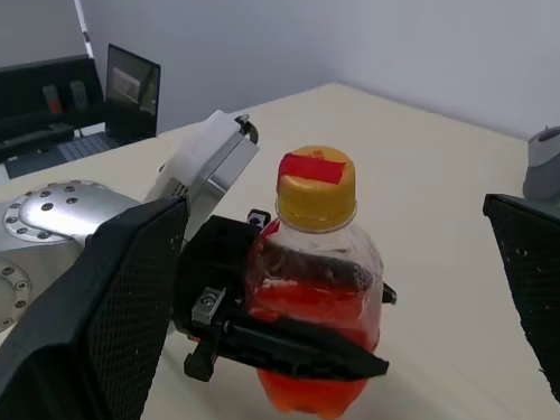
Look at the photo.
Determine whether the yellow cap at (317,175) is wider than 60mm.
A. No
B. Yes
A. No
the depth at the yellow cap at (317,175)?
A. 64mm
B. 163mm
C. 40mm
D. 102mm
B. 163mm
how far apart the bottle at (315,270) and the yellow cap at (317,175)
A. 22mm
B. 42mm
B. 42mm
